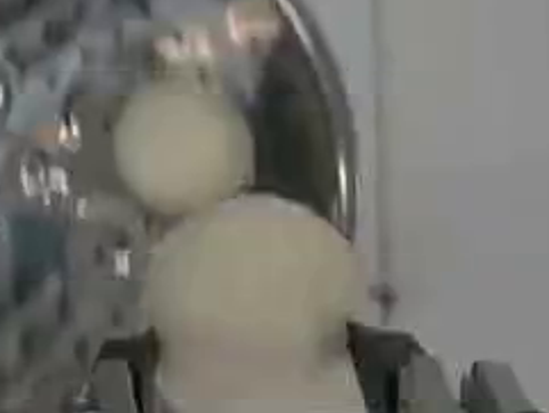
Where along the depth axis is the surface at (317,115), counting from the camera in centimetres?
38.1

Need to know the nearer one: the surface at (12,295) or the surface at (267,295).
surface at (267,295)

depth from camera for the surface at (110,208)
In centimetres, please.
38.8

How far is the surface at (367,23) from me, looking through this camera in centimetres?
70.7

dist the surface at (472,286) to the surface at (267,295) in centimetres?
39.6

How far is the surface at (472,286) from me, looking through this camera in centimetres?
56.4

